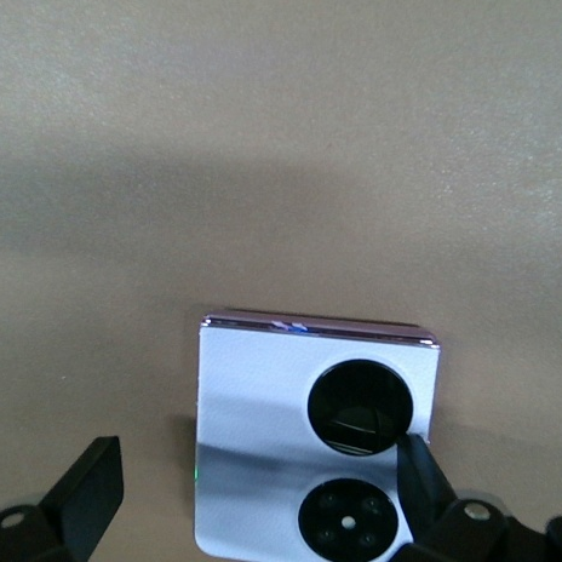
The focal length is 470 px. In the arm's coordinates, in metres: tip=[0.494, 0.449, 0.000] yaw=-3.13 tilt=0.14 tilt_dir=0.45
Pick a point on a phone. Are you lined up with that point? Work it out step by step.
Phone: pixel (316, 436)
Where the gripper would land: (260, 443)
Error right in the image ≈ 0.020 m
Error up in the image ≈ 0.013 m
Image right, in the arm's axes = (cos(yaw), sin(yaw)) = (cos(-3.13), sin(-3.13)) = (-1.000, -0.012)
Image up, in the arm's axes = (-sin(yaw), cos(yaw)) = (0.012, -1.000)
Move = error right × image right + error up × image up = 0.020 × (-1.000, -0.012) + 0.013 × (0.012, -1.000) = (-0.020, -0.013) m
Target = tip + move = (0.494, 0.449) + (-0.020, -0.013) = (0.474, 0.436) m
Length of the move = √((-0.020)² + (-0.013)²) = 0.024 m
Lined up (within 0.02 m)? 0.024 ≥ 0.02, so no
